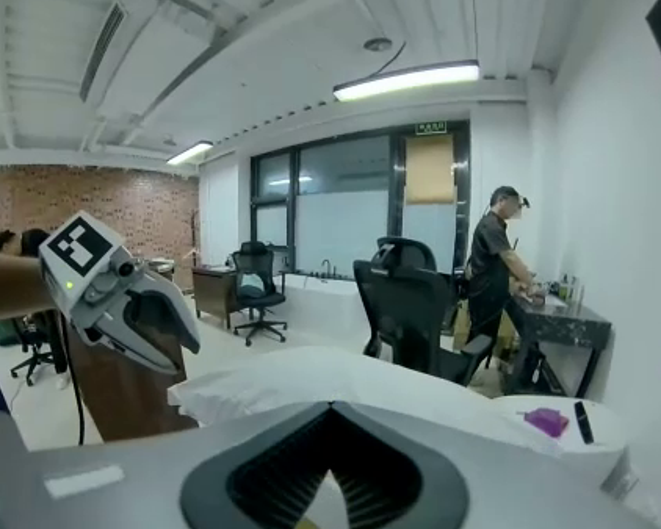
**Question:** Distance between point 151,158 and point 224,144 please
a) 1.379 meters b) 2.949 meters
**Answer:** a) 1.379 meters

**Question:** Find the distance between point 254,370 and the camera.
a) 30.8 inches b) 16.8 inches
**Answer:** b) 16.8 inches

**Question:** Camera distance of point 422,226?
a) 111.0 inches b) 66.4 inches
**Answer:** a) 111.0 inches

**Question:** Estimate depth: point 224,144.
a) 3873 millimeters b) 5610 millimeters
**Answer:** a) 3873 millimeters

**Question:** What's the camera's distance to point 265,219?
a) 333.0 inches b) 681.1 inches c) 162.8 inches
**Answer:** c) 162.8 inches

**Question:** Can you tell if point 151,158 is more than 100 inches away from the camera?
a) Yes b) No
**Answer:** a) Yes

